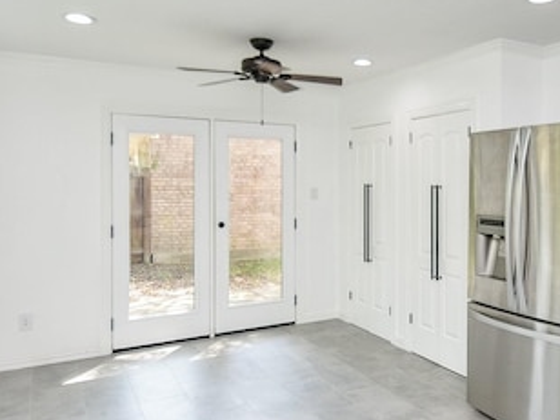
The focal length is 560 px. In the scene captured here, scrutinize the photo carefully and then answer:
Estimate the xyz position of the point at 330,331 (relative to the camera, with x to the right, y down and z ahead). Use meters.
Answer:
(0.53, 1.20, 5.57)

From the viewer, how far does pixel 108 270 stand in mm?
5204

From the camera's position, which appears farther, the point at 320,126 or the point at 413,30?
the point at 320,126

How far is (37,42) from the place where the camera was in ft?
14.7

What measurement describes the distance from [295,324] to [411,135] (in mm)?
2373

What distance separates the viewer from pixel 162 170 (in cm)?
532

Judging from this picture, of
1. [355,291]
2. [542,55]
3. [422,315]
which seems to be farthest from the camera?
[355,291]

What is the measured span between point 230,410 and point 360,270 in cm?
228

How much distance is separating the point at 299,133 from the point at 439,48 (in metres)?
2.10

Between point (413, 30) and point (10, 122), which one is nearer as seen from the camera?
point (413, 30)

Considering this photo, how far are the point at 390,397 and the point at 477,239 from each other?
128 centimetres

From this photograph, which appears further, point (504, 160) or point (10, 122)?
point (10, 122)

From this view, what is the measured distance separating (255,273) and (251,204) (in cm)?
69

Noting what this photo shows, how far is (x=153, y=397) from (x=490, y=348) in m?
2.33

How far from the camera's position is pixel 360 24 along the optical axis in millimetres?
3515

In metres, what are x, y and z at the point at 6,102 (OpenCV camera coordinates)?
(-2.09, -0.86, 4.90)

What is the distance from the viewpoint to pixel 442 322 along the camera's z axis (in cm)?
441

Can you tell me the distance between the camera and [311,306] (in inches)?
236

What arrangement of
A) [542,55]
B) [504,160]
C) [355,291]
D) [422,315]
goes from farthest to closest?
[355,291] > [422,315] > [542,55] > [504,160]

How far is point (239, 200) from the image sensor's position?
221 inches

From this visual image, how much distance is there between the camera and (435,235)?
4402mm

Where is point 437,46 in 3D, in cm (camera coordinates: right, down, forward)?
(117, -122, 395)

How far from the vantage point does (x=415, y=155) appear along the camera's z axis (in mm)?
4679
